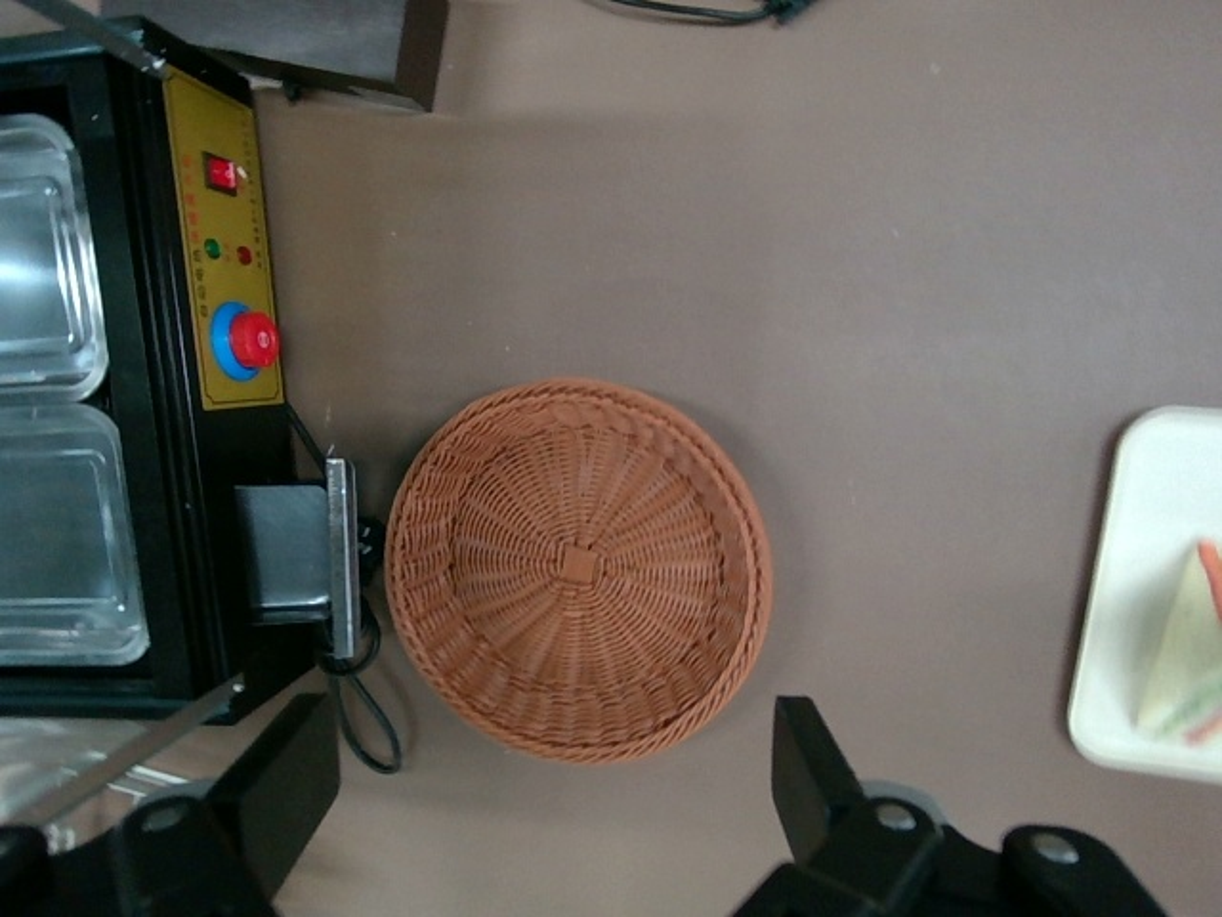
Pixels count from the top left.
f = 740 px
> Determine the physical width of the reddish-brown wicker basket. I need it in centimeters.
28.9 cm
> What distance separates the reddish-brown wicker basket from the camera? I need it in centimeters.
58.3 cm
